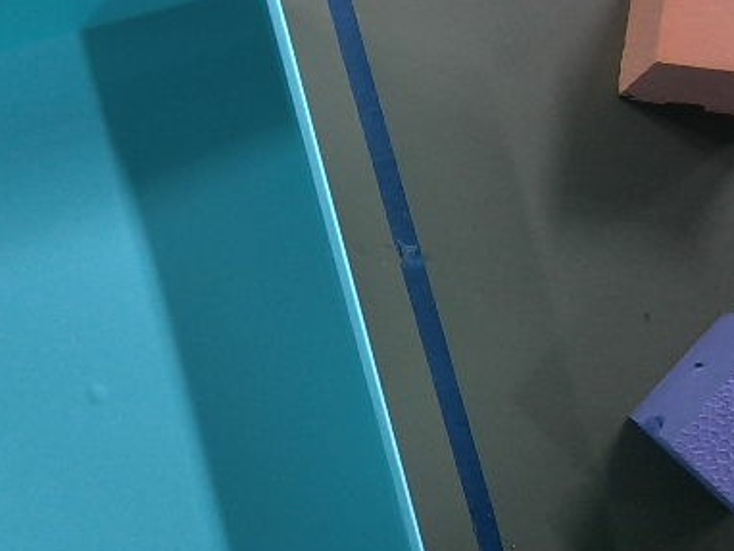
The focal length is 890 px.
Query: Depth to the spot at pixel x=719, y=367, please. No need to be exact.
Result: 34 centimetres
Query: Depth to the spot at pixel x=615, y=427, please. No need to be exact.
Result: 38 centimetres
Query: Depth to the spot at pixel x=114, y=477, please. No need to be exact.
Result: 38 centimetres
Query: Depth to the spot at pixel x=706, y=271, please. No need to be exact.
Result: 38 centimetres
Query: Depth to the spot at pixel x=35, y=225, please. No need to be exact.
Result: 38 centimetres
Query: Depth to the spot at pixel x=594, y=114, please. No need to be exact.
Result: 38 centimetres
